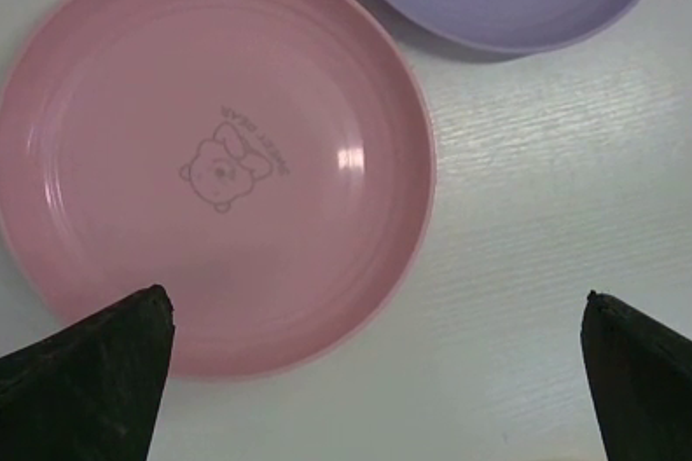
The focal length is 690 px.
Operator: Splitting the image down the middle, would the right piece hold less or more of the pink plate at [214, 135] than the left piece?
Robot: less
Operator: Viewed in portrait after an anticlockwise quarter-turn, does the pink plate at [214, 135] lie toward the bottom or top?
Robot: bottom
